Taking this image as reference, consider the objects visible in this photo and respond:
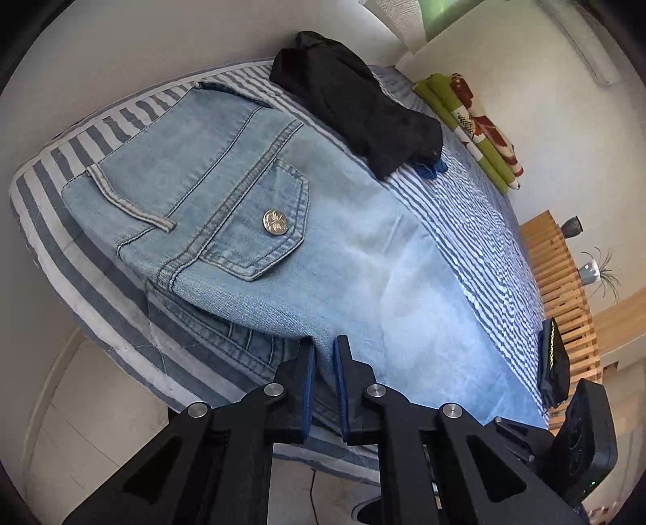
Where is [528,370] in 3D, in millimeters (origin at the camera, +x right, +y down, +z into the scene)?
(547, 256, 474)

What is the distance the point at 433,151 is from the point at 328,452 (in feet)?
1.623

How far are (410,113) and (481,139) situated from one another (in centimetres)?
107.1

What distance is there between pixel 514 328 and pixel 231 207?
637 mm

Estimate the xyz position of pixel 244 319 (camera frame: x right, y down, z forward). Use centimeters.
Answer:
(-4.5, 2.5, 13.5)

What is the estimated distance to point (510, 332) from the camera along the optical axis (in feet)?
1.480

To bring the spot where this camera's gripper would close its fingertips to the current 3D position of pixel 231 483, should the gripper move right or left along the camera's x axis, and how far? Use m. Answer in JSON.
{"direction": "left", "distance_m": 0.021}

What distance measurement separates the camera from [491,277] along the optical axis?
0.472 meters

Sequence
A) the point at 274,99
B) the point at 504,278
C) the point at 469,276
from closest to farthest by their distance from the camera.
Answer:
the point at 274,99
the point at 469,276
the point at 504,278

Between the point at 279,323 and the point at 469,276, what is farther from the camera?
the point at 469,276

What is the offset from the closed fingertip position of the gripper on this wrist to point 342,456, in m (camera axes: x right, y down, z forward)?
(0.012, 0.086, 0.007)

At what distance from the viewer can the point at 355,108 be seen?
0.343 meters

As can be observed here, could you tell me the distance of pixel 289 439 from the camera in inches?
2.39

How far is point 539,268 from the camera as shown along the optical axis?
105.9cm

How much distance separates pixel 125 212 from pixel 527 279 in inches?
45.31

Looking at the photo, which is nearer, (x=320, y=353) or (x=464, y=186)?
(x=320, y=353)

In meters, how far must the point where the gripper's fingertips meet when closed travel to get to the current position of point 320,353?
0.008

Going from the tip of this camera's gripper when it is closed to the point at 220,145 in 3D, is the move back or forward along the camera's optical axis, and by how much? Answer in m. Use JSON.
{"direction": "forward", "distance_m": 0.049}

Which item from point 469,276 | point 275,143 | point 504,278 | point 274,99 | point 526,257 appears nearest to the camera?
point 275,143

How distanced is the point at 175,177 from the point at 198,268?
0.085 metres

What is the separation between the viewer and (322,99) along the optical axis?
318 millimetres

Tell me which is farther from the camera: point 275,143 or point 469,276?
point 469,276

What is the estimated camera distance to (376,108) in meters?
0.365

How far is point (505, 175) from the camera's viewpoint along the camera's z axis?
1177 mm

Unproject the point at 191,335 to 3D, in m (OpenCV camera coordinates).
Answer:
(-0.083, 0.038, 0.139)

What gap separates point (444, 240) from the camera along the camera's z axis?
392mm

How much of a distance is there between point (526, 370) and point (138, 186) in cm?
79.8
